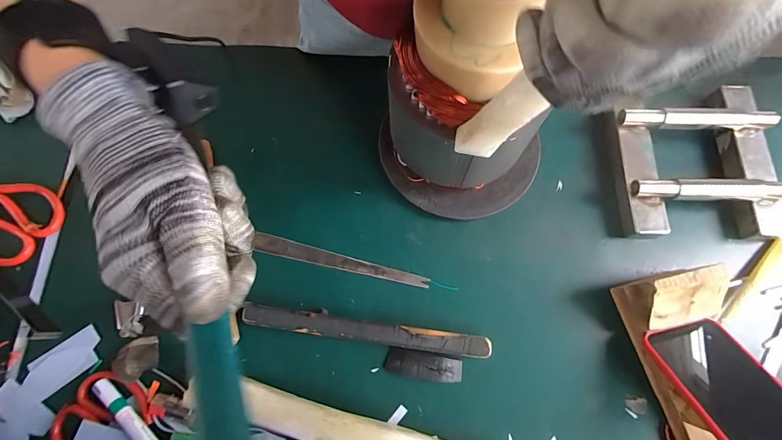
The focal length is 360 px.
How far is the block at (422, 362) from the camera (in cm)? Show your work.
Endpoints: (384, 359), (462, 373)
Real span ≈ 8.5 cm
Span in the image = √((462 − 384)² + (373 − 359)²) = 79 px
Depth = focal length × real span ÷ span in the image = 360 × 8.5 ÷ 79 = 38.7 cm
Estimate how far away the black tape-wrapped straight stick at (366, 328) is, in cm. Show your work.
Endpoints: (240, 314), (492, 349)
Real span ≈ 27.6 cm
Span in the image = √((492 − 240)² + (349 − 314)²) = 254 px
Depth = focal length × real span ÷ span in the image = 360 × 27.6 ÷ 254 = 39.1 cm
